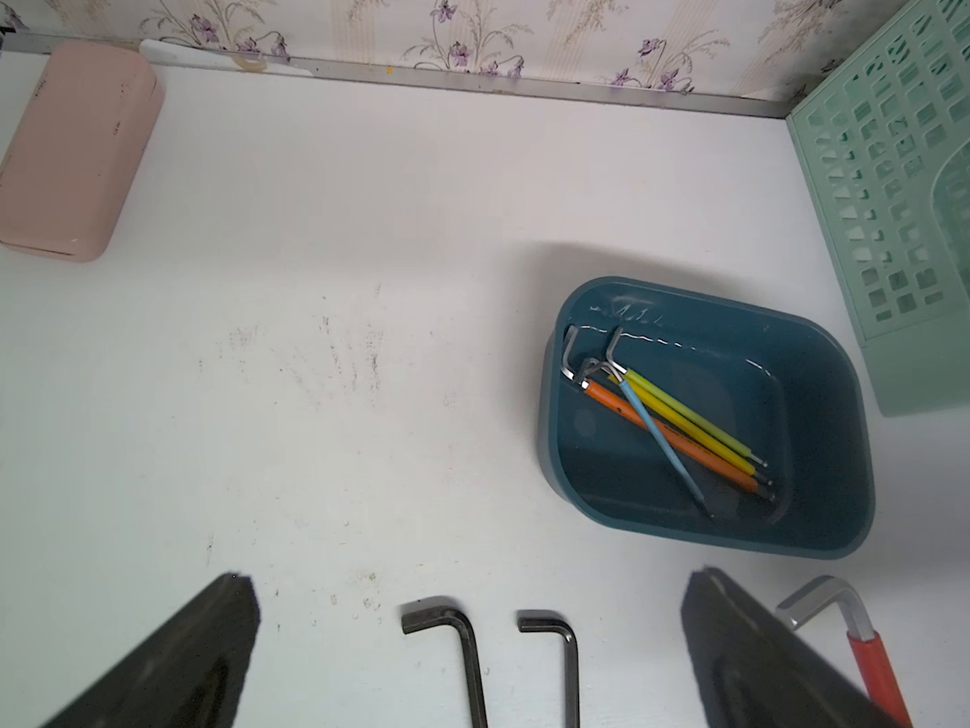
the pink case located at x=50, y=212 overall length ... 0.165 m.
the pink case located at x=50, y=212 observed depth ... 0.319 m.
